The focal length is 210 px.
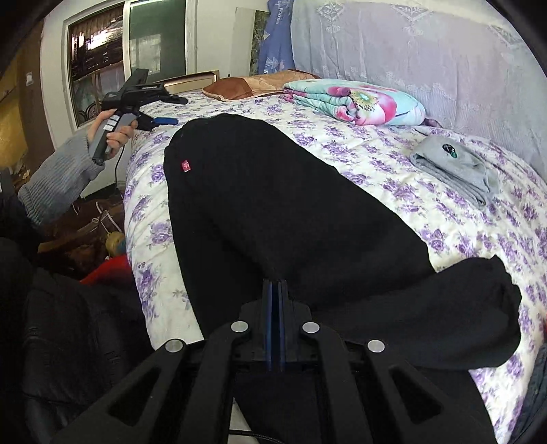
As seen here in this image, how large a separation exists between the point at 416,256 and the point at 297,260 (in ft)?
0.43

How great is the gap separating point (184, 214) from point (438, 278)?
11.20 inches

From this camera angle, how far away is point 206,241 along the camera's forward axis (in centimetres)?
19.6

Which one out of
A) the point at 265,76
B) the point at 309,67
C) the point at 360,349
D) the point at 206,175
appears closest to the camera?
the point at 360,349

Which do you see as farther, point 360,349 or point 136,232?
point 136,232

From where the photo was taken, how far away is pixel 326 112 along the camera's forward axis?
1.955 feet

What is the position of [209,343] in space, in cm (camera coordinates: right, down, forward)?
(-2.4, 3.9, 6.5)

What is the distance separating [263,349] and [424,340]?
14.6 centimetres

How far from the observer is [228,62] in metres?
1.36

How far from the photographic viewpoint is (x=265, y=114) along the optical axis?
546mm

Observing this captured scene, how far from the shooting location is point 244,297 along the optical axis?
0.527 feet

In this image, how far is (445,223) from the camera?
24.3cm

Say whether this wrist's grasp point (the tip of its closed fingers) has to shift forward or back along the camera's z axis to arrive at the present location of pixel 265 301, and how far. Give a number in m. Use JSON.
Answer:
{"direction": "back", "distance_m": 0.034}

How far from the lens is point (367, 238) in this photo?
200mm

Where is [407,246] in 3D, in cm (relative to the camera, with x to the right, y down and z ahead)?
(14.2, 1.5, 19.4)

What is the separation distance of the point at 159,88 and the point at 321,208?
13.99 inches

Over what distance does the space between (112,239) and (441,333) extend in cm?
57.5

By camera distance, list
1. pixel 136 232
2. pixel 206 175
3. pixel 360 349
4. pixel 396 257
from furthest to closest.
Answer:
pixel 206 175 > pixel 136 232 > pixel 396 257 > pixel 360 349

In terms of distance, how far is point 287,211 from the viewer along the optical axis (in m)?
0.22

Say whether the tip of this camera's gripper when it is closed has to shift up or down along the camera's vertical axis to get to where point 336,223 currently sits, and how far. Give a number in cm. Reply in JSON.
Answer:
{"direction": "up", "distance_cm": 4.7}

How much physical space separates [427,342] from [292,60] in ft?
5.30

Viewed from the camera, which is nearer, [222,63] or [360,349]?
[360,349]

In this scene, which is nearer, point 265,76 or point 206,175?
point 206,175

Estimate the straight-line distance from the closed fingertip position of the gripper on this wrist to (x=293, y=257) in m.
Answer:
0.06

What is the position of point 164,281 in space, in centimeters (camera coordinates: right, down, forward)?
(-10.0, 4.4, 17.0)

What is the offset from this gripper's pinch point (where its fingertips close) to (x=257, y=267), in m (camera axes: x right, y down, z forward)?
(-0.017, -0.007, 0.050)

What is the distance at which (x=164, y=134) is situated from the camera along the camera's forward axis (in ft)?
1.34
